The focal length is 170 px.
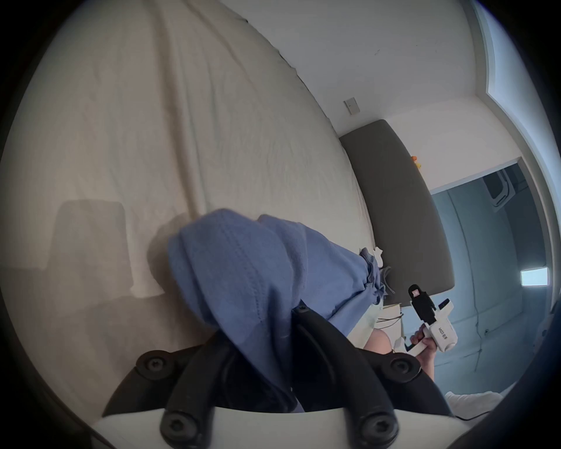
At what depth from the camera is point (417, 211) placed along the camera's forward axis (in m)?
0.865

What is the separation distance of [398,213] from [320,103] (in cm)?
106.3

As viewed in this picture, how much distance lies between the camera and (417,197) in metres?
0.881

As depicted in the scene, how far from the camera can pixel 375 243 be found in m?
1.012

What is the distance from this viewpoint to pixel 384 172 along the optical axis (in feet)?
3.534

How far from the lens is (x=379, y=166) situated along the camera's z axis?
1.110 m

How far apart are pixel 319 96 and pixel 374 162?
0.700 metres

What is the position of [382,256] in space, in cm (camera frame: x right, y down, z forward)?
(67.5, 20.7, 96.3)

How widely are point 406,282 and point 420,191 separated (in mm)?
625

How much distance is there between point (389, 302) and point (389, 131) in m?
1.362

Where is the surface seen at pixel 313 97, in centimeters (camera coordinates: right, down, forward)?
(25.9, -100.8, 104.4)

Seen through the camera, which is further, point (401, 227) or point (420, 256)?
point (401, 227)

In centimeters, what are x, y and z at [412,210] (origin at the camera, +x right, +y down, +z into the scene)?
(88.8, -9.7, 89.0)

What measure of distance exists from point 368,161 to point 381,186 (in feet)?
0.877

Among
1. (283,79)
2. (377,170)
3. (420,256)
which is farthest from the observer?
(377,170)

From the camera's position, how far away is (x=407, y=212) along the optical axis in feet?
2.995

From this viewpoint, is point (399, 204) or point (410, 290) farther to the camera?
point (399, 204)

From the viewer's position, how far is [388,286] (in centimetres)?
87.9

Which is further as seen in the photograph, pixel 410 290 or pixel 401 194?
pixel 401 194

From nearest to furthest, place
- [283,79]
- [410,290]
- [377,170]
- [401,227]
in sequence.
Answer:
1. [410,290]
2. [283,79]
3. [401,227]
4. [377,170]

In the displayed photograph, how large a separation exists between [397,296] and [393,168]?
3.011 ft

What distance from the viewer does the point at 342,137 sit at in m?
1.397

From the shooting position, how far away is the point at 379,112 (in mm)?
1122
